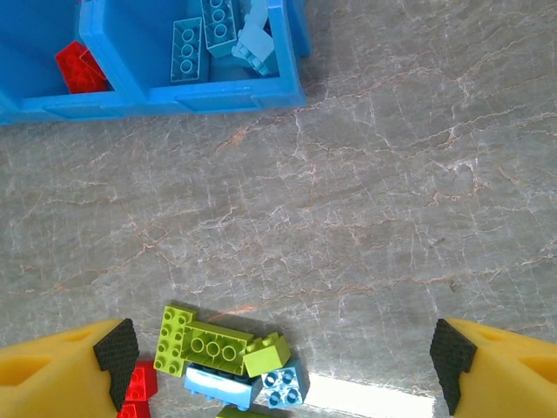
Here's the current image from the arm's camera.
which way should the gripper go, right or left, to give the long green brick near (211, 346) more room?

Right.

Horizontally in the photo, is the path from the blue tray near (126, 34) to the long green brick near (211, 346) to the right or to the left?

Right.

Which way — right or left — should the gripper move to line up with the lime brick near (267, 354)?

Left.

the move from the blue tray near (126, 34) to the light blue brick near (232, 389) in camera left/right, up/down, forward/back? [inches]

3.4 inches to the right, 11.8 inches down, 0.4 inches forward.

